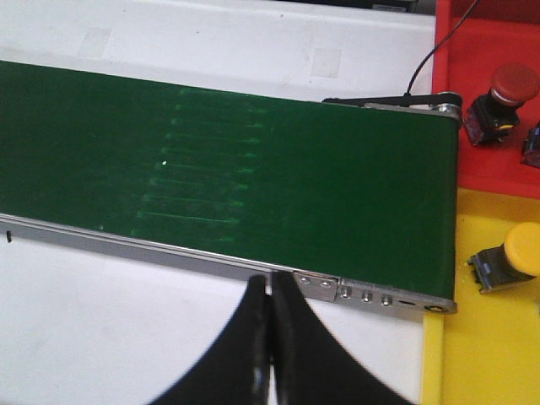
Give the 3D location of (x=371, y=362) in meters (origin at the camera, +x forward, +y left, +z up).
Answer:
(0.332, -0.083, -0.135)

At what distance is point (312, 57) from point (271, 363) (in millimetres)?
426

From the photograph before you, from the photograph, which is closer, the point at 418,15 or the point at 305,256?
the point at 305,256

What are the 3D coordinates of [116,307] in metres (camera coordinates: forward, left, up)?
(0.364, 0.132, -0.100)

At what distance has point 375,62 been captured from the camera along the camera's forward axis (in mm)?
461

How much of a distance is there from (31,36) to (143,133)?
0.921 ft

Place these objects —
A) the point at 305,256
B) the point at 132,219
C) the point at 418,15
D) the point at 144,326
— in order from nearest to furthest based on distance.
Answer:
1. the point at 305,256
2. the point at 132,219
3. the point at 144,326
4. the point at 418,15

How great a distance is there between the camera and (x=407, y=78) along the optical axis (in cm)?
44.9

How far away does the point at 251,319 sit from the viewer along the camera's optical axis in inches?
3.43

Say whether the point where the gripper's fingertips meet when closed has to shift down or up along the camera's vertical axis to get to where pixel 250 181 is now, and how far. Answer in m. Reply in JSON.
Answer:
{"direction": "up", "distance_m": 0.041}

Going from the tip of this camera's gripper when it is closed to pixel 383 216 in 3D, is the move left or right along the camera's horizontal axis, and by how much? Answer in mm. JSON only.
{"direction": "right", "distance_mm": 84}

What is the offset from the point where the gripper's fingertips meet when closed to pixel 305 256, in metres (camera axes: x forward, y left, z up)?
(0.184, -0.024, -0.015)

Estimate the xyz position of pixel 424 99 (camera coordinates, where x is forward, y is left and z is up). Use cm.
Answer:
(35.5, -13.4, 7.9)

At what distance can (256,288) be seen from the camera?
0.10m

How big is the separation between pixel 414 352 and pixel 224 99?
0.26 m

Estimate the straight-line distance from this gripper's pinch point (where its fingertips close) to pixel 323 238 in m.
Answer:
0.19

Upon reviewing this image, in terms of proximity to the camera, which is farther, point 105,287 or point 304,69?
point 304,69

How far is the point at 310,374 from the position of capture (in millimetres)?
68

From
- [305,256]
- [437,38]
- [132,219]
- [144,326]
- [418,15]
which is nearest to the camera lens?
[305,256]

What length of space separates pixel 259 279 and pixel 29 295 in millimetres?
345

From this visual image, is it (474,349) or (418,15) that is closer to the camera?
(474,349)

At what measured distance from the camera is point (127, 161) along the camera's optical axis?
1.131 feet

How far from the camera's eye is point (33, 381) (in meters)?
0.34

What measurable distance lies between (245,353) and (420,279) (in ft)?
0.80

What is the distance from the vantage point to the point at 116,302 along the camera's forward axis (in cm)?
36.6

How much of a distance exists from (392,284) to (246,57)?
309 mm

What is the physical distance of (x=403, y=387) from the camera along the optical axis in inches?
12.68
